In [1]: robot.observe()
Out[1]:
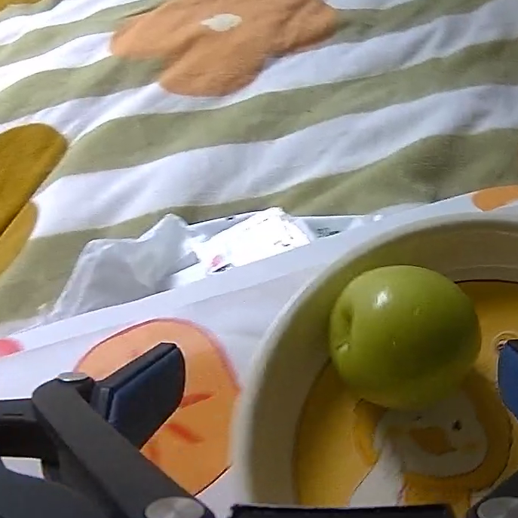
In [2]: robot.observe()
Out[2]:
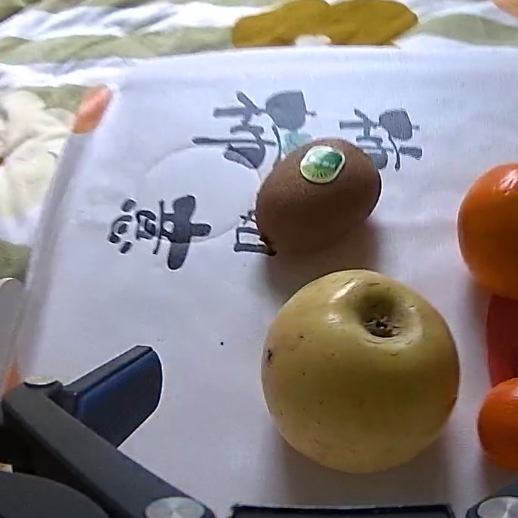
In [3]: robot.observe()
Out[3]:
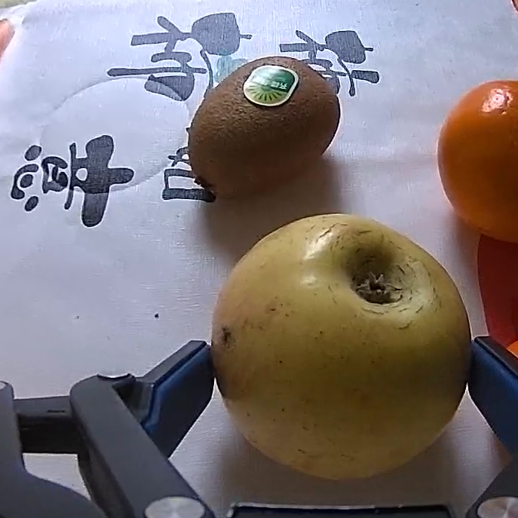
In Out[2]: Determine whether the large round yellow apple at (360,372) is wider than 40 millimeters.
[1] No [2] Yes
[2]
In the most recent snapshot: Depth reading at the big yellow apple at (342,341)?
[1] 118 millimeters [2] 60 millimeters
[1]
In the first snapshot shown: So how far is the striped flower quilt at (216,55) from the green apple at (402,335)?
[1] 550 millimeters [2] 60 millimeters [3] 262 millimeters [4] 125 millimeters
[1]
